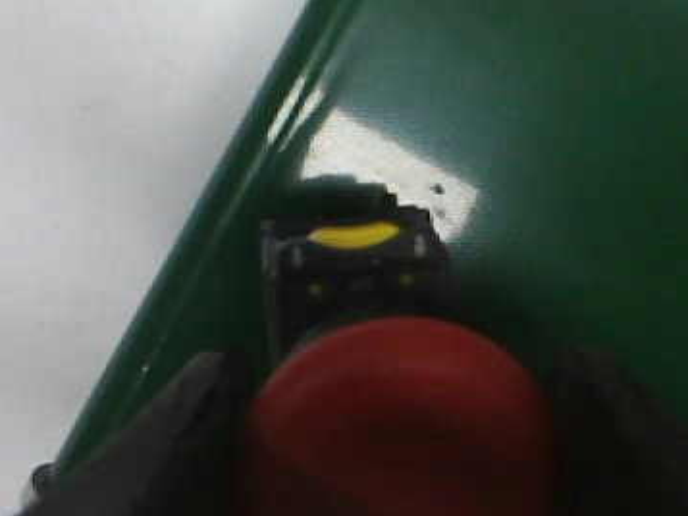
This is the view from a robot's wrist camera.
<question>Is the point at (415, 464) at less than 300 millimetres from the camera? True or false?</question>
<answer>True.</answer>
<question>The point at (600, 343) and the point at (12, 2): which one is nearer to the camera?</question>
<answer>point at (600, 343)</answer>
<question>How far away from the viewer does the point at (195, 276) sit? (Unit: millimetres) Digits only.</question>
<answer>189</answer>
